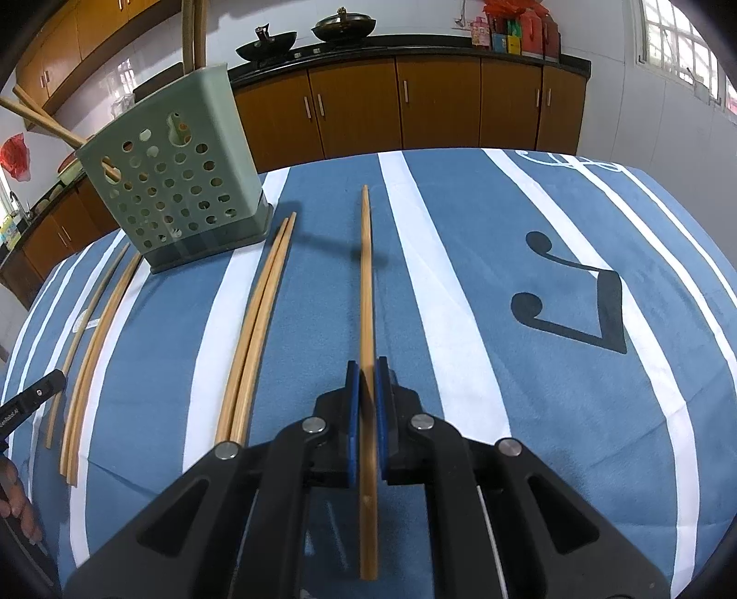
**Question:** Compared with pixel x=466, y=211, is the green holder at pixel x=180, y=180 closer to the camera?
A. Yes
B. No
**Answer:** A. Yes

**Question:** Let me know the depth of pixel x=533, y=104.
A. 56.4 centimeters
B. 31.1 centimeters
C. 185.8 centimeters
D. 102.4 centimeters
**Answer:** D. 102.4 centimeters

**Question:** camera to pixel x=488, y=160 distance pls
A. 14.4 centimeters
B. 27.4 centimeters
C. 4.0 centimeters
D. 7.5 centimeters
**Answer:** B. 27.4 centimeters

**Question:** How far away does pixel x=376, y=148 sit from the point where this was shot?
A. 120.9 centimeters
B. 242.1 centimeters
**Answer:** A. 120.9 centimeters

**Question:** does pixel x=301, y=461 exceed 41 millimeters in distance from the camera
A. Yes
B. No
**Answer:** A. Yes

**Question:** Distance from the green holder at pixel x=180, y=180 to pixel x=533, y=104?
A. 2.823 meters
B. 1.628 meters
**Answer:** B. 1.628 meters

